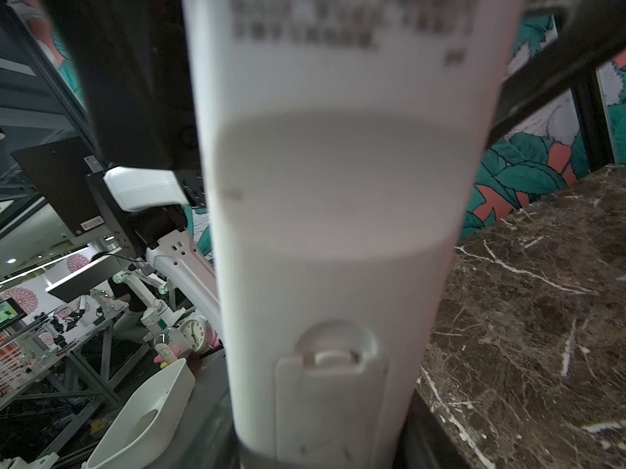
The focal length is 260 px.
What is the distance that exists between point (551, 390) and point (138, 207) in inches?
21.00

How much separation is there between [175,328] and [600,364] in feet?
2.996

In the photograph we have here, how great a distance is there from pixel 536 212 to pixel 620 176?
14.6cm

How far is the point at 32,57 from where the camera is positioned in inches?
24.43

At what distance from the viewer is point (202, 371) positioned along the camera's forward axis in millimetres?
747

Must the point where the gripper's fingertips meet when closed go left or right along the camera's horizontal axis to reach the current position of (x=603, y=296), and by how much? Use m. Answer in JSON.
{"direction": "right", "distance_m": 0.375}

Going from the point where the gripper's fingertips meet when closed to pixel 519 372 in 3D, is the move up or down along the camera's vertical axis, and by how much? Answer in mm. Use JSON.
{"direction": "down", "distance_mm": 102}

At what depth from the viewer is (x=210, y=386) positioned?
65.0cm

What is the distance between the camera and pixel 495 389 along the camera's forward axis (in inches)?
12.08

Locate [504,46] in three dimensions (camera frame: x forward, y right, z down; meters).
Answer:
(0.040, 0.029, -0.026)

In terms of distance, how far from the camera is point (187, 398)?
64.2 cm

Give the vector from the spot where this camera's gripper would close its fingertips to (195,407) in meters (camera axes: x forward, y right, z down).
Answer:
(-0.014, -0.036, -0.004)

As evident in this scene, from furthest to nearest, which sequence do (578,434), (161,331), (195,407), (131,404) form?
(161,331) > (131,404) > (578,434) > (195,407)

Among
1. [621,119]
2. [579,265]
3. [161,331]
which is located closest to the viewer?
[579,265]

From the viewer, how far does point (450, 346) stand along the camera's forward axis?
390 mm

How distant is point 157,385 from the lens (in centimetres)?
68.7

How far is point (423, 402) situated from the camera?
0.068 m

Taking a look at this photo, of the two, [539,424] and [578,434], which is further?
[539,424]

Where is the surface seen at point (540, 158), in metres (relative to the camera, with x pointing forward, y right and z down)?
(0.623, 0.540, -0.169)

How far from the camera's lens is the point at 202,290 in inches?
15.53

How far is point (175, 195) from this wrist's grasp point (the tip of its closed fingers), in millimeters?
259

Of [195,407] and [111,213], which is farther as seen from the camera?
[111,213]

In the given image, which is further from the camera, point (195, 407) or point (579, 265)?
point (579, 265)

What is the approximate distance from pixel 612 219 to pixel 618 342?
0.258m

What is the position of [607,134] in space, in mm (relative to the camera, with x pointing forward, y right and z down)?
(573, 641, -204)

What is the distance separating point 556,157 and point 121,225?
35.04 inches

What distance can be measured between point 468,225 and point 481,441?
2.339 feet
